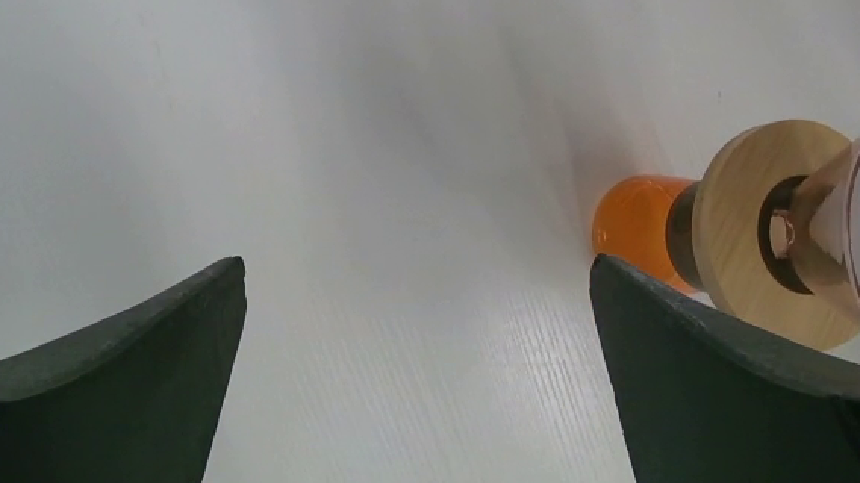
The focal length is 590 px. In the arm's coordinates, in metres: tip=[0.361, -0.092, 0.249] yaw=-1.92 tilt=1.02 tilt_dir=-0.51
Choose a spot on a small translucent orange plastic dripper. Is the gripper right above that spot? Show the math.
Small translucent orange plastic dripper: pixel (629, 224)
Going straight down, the gripper lands at: (335, 269)
Gap right in the picture ~ 0.185 m
Gap up in the picture ~ 0.026 m
Picture right, in the arm's axes = (cos(yaw), sin(yaw)) = (cos(-1.92), sin(-1.92)) = (-0.342, -0.940)
Picture up, in the arm's axes = (-sin(yaw), cos(yaw)) = (0.940, -0.342)
Move = gap right * picture right + gap up * picture up = 0.185 * (-0.342, -0.940) + 0.026 * (0.940, -0.342) = (-0.039, -0.183) m
New position = tip + move = (0.361, -0.092) + (-0.039, -0.183) = (0.322, -0.275) m
Length of the move = sqrt((-0.039)**2 + (-0.183)**2) = 0.187 m
Lined up (within 0.02 m)? 0.187 >= 0.02, so no
